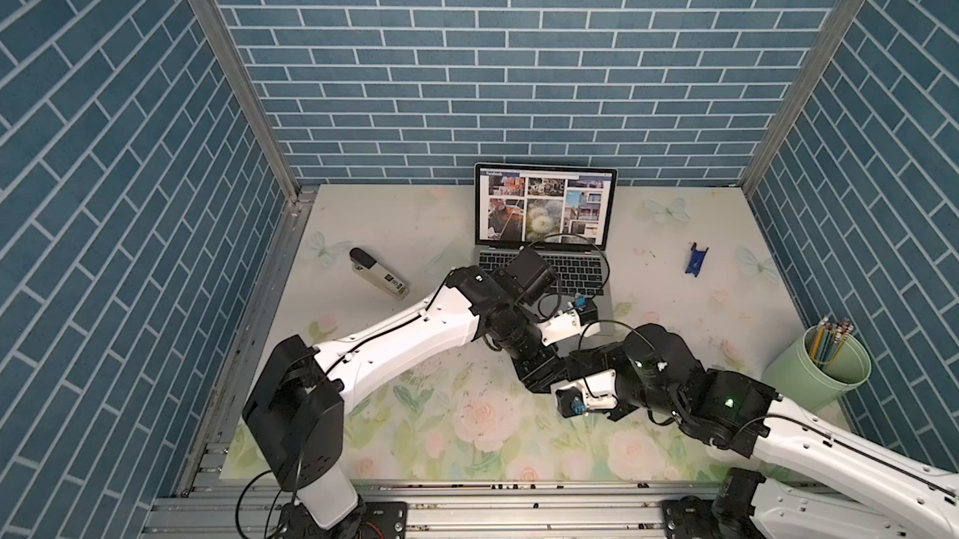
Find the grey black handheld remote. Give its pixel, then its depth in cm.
(362, 263), 102.0 cm
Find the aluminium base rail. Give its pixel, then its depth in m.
(449, 523), 0.770 m
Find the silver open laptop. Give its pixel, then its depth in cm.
(564, 212), 104.9 cm
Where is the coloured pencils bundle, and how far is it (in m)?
(830, 335), 0.782 m
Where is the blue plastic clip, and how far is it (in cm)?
(697, 255), 108.1 cm
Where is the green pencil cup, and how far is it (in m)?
(796, 377), 0.780 m
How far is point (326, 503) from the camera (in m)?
0.589
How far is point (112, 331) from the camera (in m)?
0.690
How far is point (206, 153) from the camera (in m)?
0.920
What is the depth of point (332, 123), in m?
1.114
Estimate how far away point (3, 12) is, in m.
0.537
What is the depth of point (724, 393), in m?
0.551
